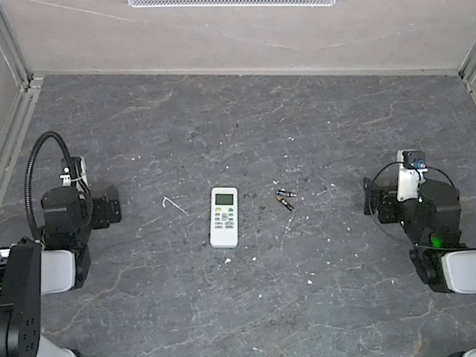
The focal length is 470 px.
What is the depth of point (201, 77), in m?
1.22
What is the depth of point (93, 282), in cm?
88.7
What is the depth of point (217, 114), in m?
1.15
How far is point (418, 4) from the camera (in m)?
1.10
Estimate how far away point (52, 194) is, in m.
0.76
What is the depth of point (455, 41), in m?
1.20
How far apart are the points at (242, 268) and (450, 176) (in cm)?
51.5
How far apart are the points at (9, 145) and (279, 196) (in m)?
0.66
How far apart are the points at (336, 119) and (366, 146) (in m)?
0.10
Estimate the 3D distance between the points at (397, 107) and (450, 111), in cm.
13.0
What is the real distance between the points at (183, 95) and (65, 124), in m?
0.30
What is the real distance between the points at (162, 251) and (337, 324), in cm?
35.4
